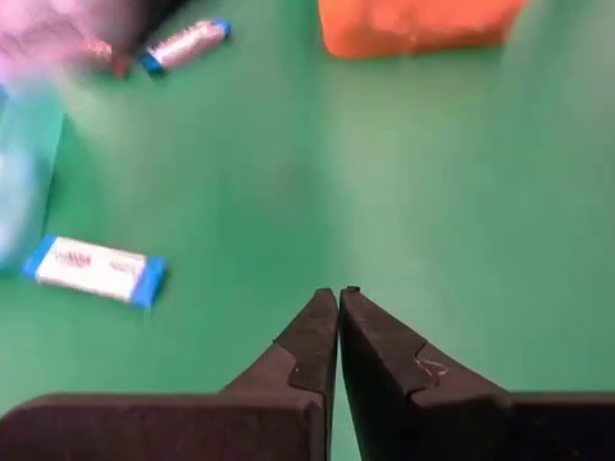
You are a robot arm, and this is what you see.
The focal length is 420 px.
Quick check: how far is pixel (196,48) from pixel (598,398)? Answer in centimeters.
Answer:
43.0 cm
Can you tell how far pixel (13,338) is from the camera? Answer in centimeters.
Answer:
25.4 cm
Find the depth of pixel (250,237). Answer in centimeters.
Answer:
28.6 cm
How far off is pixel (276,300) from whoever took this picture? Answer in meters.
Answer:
0.260 m
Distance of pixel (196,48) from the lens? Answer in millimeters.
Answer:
398 mm
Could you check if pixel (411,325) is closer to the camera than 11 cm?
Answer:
no
